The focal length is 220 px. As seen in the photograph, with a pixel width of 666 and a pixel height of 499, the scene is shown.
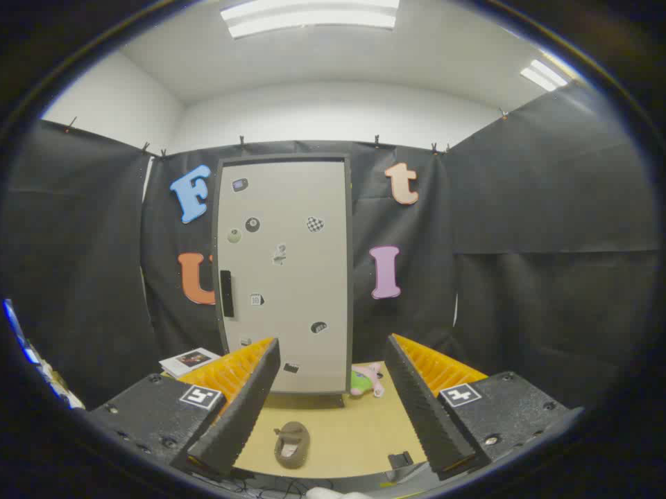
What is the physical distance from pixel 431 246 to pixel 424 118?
1.078m

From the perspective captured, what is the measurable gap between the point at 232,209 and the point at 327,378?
68.1 cm

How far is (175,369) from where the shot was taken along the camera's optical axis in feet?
1.969

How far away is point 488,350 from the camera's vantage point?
77.2 centimetres

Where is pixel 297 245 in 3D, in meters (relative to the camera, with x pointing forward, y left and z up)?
(0.619, 0.099, 0.012)

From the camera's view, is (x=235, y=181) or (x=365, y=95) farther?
(x=365, y=95)

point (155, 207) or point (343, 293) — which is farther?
point (155, 207)

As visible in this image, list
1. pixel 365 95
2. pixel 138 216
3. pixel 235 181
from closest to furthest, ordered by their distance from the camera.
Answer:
pixel 235 181, pixel 138 216, pixel 365 95

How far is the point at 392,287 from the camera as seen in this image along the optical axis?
1.143m

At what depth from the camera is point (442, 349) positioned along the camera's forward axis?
1.100 metres

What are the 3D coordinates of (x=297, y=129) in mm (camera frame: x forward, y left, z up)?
(1191, 215, 857)

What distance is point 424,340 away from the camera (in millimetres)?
1123

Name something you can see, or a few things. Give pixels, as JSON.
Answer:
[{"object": "table", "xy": [361, 437]}]

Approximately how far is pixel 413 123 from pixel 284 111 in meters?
0.883

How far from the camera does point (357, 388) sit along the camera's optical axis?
2.325 ft

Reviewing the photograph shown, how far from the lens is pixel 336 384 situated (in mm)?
622

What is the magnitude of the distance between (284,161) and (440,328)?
1245mm

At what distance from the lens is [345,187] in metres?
0.632
